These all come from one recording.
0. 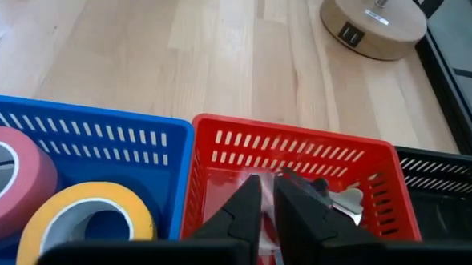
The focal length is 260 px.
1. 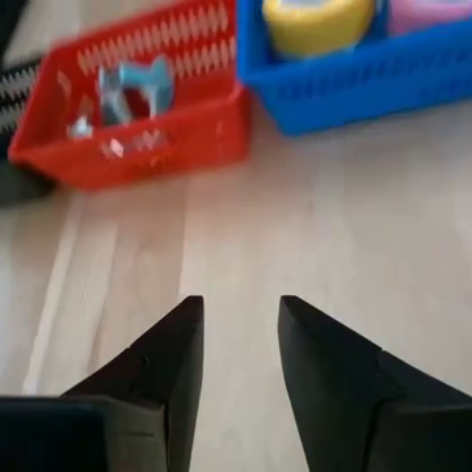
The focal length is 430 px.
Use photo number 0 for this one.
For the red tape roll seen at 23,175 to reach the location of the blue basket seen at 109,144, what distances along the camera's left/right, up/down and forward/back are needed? 2.4 cm to the right, then 1.6 cm up, then 4.3 cm forward
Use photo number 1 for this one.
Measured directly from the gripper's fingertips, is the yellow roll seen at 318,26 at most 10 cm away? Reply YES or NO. NO
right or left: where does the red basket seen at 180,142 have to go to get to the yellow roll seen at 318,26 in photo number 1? Right
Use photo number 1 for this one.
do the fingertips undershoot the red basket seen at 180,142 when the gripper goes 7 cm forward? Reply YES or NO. YES
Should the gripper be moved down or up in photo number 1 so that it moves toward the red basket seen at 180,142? Up
